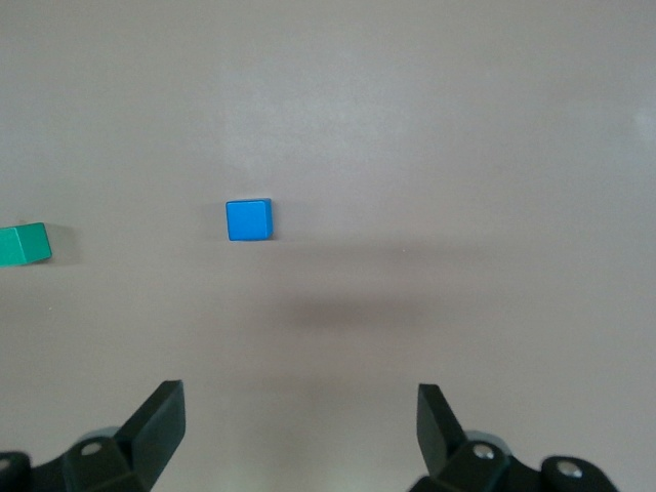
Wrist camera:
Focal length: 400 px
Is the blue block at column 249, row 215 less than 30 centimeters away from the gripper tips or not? No
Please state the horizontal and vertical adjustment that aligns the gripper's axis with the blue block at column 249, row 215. 8.8 centimeters left / 6.0 centimeters up
